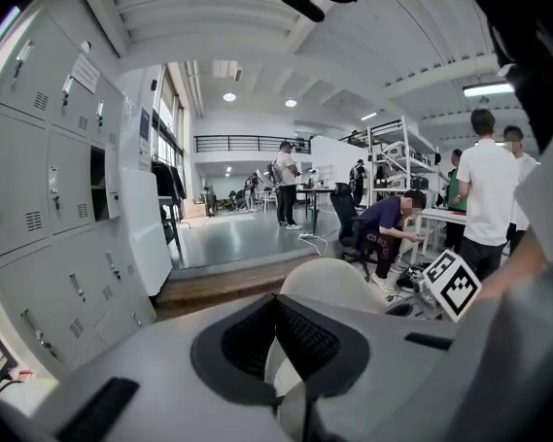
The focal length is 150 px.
| the surface at (174, 136) camera depth | 3.43 m |
| the surface at (178, 100) depth | 3.70 m |
| pixel of the backrest | (332, 280) |
